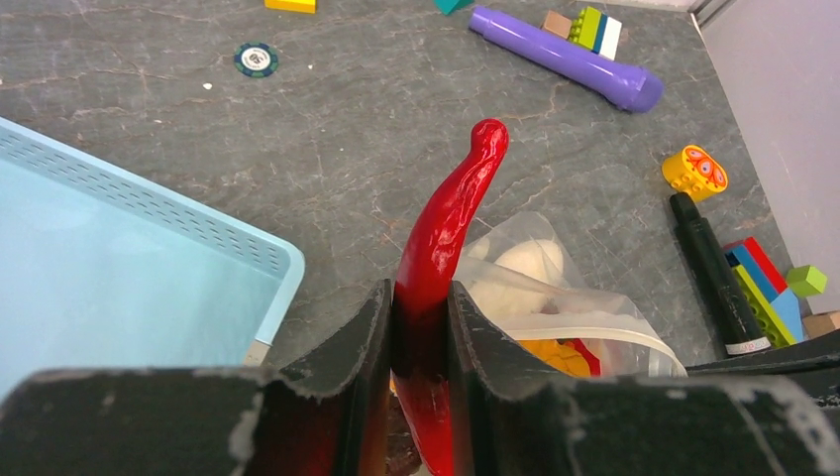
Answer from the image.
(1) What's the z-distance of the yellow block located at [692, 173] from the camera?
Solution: 46.9 cm
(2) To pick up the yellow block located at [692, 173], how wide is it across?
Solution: 5.9 cm
